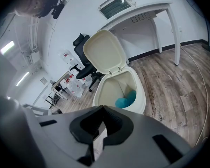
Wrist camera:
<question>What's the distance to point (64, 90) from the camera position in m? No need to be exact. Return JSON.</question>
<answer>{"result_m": 3.00}</answer>
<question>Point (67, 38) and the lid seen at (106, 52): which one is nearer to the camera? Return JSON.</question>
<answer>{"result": "lid seen at (106, 52)"}</answer>
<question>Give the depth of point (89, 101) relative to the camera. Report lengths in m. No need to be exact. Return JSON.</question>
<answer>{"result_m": 0.96}</answer>
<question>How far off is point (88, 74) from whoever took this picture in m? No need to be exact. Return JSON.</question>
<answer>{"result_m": 0.81}</answer>
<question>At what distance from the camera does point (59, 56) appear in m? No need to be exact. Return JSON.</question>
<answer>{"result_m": 1.16}</answer>
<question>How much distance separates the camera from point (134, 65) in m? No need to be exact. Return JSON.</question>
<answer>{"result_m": 0.90}</answer>
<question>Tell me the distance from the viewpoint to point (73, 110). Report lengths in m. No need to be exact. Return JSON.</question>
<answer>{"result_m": 1.06}</answer>
